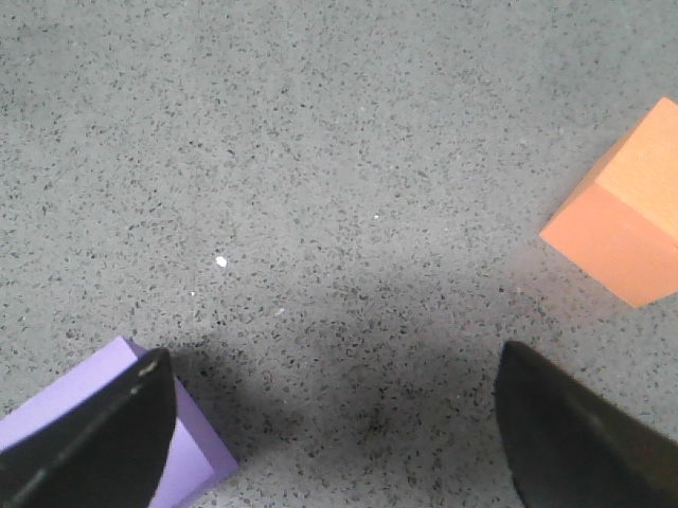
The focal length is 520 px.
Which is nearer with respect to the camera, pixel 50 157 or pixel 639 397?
pixel 639 397

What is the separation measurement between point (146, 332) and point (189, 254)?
4.3cm

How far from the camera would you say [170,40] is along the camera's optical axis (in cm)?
31.0

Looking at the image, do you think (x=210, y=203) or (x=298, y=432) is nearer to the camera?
(x=298, y=432)

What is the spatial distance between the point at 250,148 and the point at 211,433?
148 mm

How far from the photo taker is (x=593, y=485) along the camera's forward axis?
0.08 meters

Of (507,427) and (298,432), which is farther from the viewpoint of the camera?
(298,432)

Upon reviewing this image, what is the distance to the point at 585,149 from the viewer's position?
0.977 feet

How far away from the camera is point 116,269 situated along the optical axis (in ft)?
0.85

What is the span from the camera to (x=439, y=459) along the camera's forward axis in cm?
23.5

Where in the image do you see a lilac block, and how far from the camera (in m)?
(179,455), 0.175 m

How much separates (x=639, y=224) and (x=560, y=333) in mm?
67

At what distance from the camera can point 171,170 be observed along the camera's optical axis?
28.0 cm

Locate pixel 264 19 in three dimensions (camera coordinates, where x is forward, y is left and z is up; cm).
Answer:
(32.0, 4.3, 13.5)

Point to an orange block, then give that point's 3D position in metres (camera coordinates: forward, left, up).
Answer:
(625, 212), at (0.220, -0.121, 0.012)

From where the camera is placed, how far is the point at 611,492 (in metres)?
0.07

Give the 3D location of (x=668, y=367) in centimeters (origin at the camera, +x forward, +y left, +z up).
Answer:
(25.5, -16.2, -6.1)

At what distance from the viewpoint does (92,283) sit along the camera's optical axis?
25.6 centimetres
